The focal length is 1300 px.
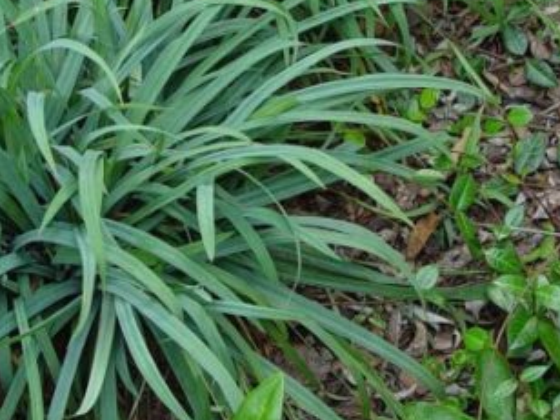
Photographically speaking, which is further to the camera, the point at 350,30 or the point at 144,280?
the point at 350,30

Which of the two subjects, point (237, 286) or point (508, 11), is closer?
point (237, 286)

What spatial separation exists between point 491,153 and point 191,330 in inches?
32.6

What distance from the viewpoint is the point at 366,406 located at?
2.48m

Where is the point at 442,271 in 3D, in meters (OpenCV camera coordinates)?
(0.33, 0.13, 2.69)

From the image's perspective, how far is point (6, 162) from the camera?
2380 millimetres

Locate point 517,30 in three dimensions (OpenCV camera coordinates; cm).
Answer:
(54, -41, 295)

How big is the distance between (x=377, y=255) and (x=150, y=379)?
1.99ft

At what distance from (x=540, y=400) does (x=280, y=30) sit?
33.9 inches

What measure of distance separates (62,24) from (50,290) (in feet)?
1.80

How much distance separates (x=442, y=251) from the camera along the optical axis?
273cm

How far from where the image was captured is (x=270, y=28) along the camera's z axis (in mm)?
2707

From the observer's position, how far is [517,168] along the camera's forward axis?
9.14ft

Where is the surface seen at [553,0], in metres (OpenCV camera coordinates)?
(0.64, -0.48, 3.00)

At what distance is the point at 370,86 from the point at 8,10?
0.73 meters

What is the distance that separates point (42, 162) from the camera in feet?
7.96

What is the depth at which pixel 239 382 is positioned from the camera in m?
2.44

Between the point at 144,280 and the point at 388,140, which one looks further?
the point at 388,140

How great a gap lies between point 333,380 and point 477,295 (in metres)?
0.33

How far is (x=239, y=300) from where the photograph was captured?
2417 mm

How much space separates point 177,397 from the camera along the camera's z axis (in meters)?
2.49
